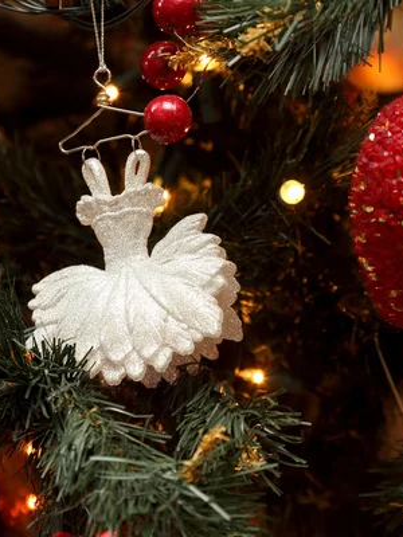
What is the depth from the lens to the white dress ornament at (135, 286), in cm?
47.6
